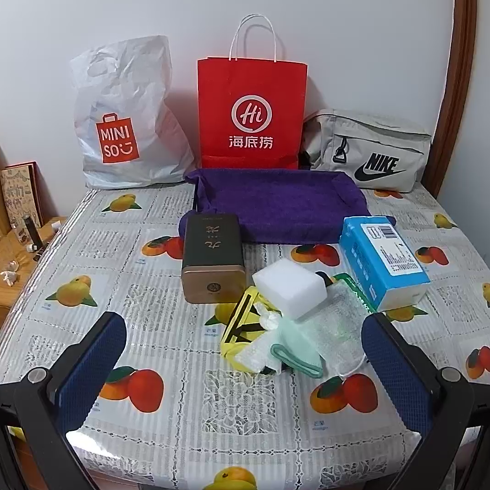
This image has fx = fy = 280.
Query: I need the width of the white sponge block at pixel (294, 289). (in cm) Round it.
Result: approximately 6cm
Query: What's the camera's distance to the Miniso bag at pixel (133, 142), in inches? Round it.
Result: approximately 20in
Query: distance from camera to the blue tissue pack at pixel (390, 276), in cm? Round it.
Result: approximately 35cm
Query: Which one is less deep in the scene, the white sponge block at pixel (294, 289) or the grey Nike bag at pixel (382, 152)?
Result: the white sponge block
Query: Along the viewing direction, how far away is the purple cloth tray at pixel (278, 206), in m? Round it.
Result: approximately 0.56m
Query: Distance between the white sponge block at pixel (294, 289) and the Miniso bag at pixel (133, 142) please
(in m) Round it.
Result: approximately 0.42m
